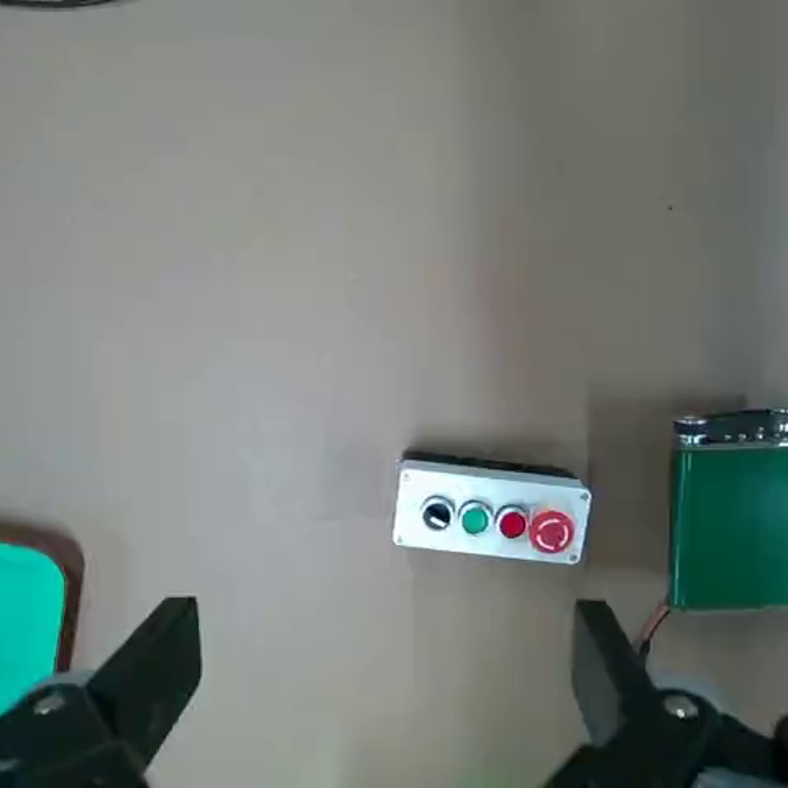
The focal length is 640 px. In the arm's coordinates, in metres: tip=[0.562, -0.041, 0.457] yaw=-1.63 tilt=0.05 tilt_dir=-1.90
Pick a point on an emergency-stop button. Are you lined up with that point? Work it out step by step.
Emergency-stop button: at (550, 532)
Spot straight below the gripper: (401, 389)
Gap right in the image: about 0.127 m
Gap up in the image: about -0.116 m
Image right, in the arm's axes = (cos(yaw), sin(yaw)) = (cos(-1.63), sin(-1.63)) = (-0.059, -0.998)
Image up, in the arm's axes = (-sin(yaw), cos(yaw)) = (0.998, -0.059)
Move = gap right * image right + gap up * image up = 0.127 * (-0.059, -0.998) + (-0.116) * (0.998, -0.059) = (-0.123, -0.120) m
Goal = tip + move = (0.562, -0.041) + (-0.123, -0.120) = (0.439, -0.161) m
Length of the move = sqrt((-0.123)^2 + (-0.120)^2) = 0.172 m
Lined up (within 0.02 m)? 0.172 >= 0.02, so no
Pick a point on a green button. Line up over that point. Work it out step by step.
Green button: at (475, 521)
Spot straight below the gripper: (401, 389)
Gap right in the image: about 0.062 m
Gap up in the image: about -0.107 m
Image right, in the arm's axes = (cos(yaw), sin(yaw)) = (cos(-1.63), sin(-1.63)) = (-0.059, -0.998)
Image up, in the arm's axes = (-sin(yaw), cos(yaw)) = (0.998, -0.059)
Move = gap right * image right + gap up * image up = 0.062 * (-0.059, -0.998) + (-0.107) * (0.998, -0.059) = (-0.110, -0.056) m
Goal = tip + move = (0.562, -0.041) + (-0.110, -0.056) = (0.452, -0.097) m
Length of the move = sqrt((-0.110)^2 + (-0.056)^2) = 0.123 m
Lined up already (within 0.02 m)? 0.123 >= 0.02, so no
